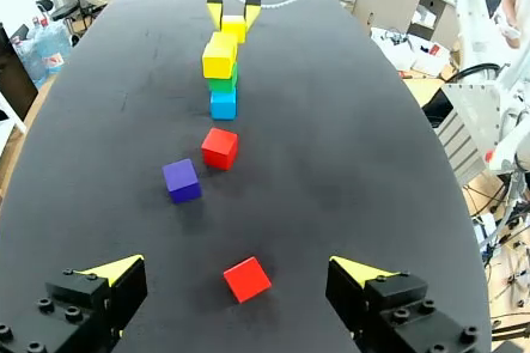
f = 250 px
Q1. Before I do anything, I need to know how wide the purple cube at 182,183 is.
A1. For the purple cube at 182,183, the width is 31 mm.

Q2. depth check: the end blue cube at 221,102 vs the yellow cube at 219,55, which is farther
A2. Of the end blue cube at 221,102 and the yellow cube at 219,55, the one with the larger depth is the end blue cube.

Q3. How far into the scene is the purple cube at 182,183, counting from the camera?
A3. The camera sees the purple cube at 182,183 at a depth of 240 mm.

